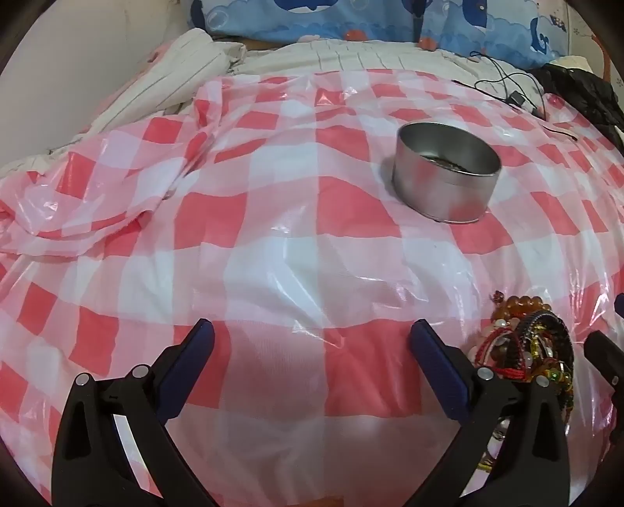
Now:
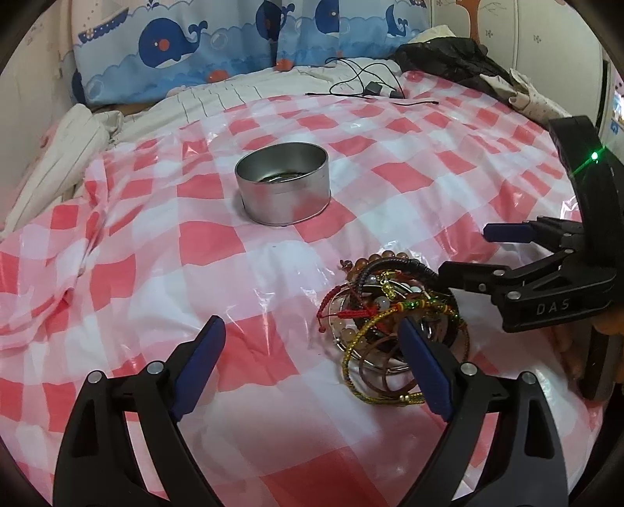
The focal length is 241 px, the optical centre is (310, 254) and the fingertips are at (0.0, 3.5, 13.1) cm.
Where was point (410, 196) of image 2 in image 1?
[561, 241]
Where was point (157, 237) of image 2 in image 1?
[284, 182]
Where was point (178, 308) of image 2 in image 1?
[301, 288]
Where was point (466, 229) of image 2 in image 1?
[593, 298]
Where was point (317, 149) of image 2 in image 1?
[489, 148]
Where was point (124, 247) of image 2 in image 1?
[235, 182]
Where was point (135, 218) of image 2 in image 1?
[256, 152]
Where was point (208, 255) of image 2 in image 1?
[348, 226]
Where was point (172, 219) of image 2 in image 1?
[309, 167]
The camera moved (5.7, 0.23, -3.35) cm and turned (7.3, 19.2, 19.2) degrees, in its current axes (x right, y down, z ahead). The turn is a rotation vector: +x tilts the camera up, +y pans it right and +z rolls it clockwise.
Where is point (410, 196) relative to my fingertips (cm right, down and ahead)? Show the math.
In image 1: (561, 241)
Lens distortion: too large to triangulate
Depth by eye ≈ 23.0 cm
Right of the camera ≈ 10.4 cm
Down from the camera ≈ -6.0 cm
From the fingertips = (right, down, depth) − fingertips = (10.4, -6.0, 23.0) − (0.0, 3.5, 13.1) = (10.4, -9.5, 9.9) cm
Between the fingers? no
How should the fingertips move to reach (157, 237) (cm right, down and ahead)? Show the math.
In image 1: (284, 182)
Lens distortion: too large to triangulate
Depth by eye ≈ 19.3 cm
Right of the camera ≈ -14.4 cm
Down from the camera ≈ -1.6 cm
From the fingertips = (right, down, depth) − fingertips = (-14.4, -1.6, 19.3) − (0.0, 3.5, 13.1) = (-14.4, -5.1, 6.2) cm
Between the fingers? no
